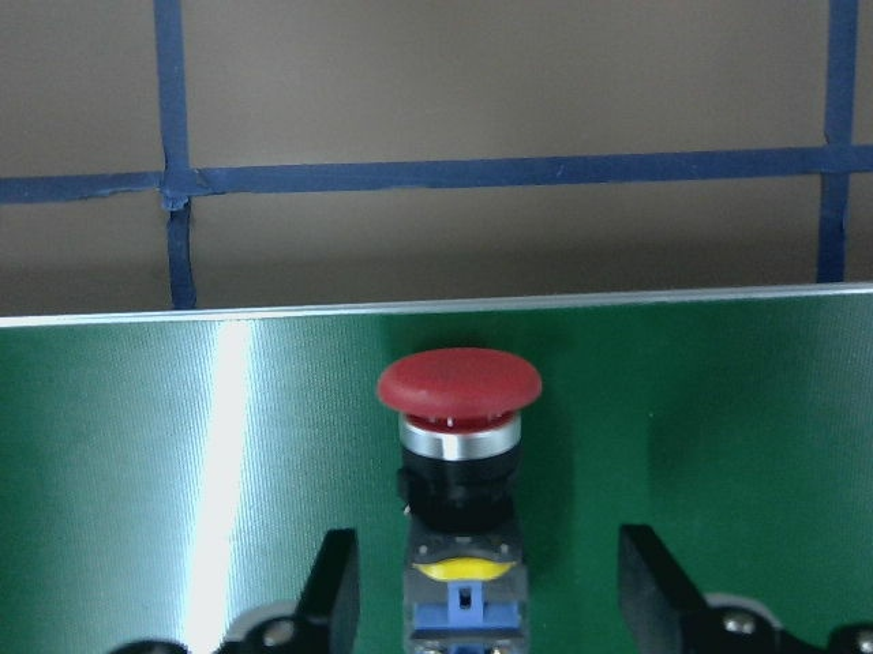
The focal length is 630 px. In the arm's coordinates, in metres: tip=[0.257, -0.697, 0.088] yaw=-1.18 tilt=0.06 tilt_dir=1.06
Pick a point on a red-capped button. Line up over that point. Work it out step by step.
Red-capped button: at (453, 382)
Spot straight below the gripper: (485, 555)
Gap right in the image ≈ -0.008 m
Gap up in the image ≈ 0.044 m
Image right, in the arm's axes = (cos(yaw), sin(yaw)) = (cos(-1.18), sin(-1.18)) = (0.381, -0.925)
Image up, in the arm's axes = (-sin(yaw), cos(yaw)) = (0.925, 0.381)
Move = gap right * image right + gap up * image up = -0.008 * (0.381, -0.925) + 0.044 * (0.925, 0.381) = (0.038, 0.024) m
New position = tip + move = (0.257, -0.697) + (0.038, 0.024) = (0.295, -0.673) m
Length of the move = sqrt(0.038^2 + 0.024^2) = 0.045 m
Lined up already (within 0.02 m)? 0.045 >= 0.02, so no
